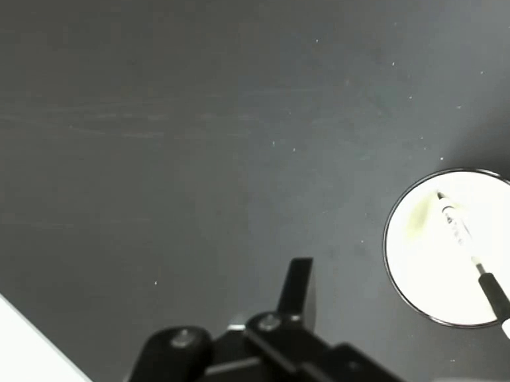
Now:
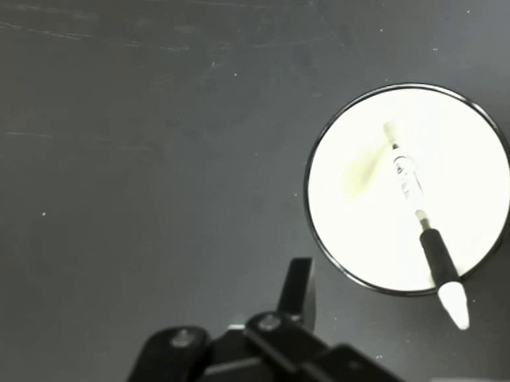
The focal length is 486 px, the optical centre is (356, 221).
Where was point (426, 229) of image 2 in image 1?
[482, 273]
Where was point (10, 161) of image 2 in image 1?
[118, 244]
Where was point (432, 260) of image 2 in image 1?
[491, 299]
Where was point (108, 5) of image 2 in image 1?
[176, 105]
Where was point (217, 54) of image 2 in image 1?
[275, 134]
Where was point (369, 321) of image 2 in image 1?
[440, 335]
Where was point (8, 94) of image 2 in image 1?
[105, 190]
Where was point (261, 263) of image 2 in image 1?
[343, 300]
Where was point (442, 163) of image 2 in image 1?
[487, 221]
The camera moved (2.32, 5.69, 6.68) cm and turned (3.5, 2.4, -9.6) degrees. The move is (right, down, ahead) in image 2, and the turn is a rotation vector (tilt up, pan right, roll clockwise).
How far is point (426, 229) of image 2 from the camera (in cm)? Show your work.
In image 1: (482, 273)
Lens distortion: small
Without the rotation = (482, 273) rotated by (-3.5, -2.4, 9.6) degrees = (449, 321)
Shift in y = 321 - 229 = 92 px
Pixels from centre = 321 - 221 = 100 px
Depth = (focal length * move down - pixels from centre * move ahead) / shift = (486 * 5.69 - 100 * 6.68) / 92 = (2765.34 - 668) / 92 = 2097.34 / 92 = 22.8 cm
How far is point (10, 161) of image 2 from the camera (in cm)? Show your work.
In image 1: (118, 244)
Lens distortion: small
Without the rotation = (118, 244) rotated by (-3.5, -2.4, 9.6) degrees = (89, 232)
Shift in x = 89 - 10 = 79 px
Pixels from centre = 89 - 356 = -267 px
Depth = (focal length * move right - pixels from centre * move ahead) / shift = (486 * 2.32 - (-267) * 6.68) / 79 = (1127.52 - (-1783.56)) / 79 = 2911.08 / 79 = 36.8 cm
